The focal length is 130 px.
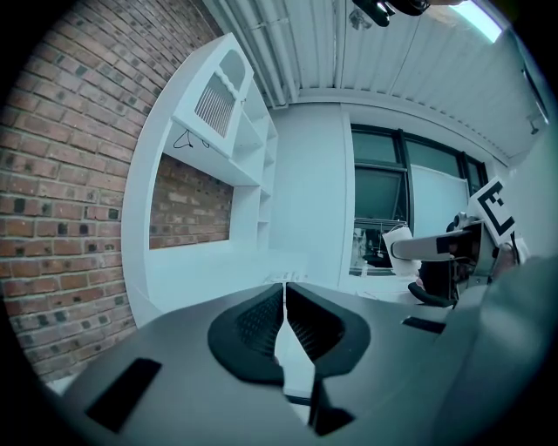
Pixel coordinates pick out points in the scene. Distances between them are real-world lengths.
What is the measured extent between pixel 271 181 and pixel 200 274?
0.944 m

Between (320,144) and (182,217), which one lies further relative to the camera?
(320,144)

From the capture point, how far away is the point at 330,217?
1.331 m

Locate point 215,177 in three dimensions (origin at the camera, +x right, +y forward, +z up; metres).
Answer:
(-0.413, 0.766, 0.284)

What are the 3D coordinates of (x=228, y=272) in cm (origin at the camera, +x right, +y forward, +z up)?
(-23.0, 54.1, -22.4)

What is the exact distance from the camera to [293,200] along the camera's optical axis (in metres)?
1.382

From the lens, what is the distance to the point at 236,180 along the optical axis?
0.833m

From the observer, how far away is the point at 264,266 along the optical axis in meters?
0.687

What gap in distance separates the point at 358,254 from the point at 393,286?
0.601 meters

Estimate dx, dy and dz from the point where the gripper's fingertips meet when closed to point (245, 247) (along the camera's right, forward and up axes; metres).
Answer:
(-0.261, 0.807, -0.134)

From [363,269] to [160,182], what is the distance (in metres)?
2.003

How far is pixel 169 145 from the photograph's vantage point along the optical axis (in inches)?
14.46

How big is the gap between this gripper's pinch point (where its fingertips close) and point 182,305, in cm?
33.9

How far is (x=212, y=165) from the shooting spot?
587mm

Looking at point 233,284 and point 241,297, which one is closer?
point 241,297

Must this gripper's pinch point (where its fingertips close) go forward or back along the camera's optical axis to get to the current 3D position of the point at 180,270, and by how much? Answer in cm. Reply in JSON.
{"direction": "forward", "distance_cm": 35.2}

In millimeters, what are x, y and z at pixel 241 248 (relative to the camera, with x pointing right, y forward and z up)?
(-281, 922, -196)

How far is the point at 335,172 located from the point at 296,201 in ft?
1.811

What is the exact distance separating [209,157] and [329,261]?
1355 mm

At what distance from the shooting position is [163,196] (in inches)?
19.91

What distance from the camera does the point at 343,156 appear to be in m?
1.332

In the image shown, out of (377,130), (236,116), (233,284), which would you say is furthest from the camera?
(377,130)

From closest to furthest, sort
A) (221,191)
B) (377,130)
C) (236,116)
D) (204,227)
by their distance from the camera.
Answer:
(236,116), (204,227), (221,191), (377,130)

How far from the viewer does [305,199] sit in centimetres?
136.6

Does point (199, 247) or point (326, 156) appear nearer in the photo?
point (199, 247)

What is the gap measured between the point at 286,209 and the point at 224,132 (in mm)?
1002

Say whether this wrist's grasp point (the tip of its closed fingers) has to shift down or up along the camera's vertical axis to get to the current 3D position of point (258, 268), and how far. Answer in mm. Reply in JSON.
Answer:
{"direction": "down", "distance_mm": 184}
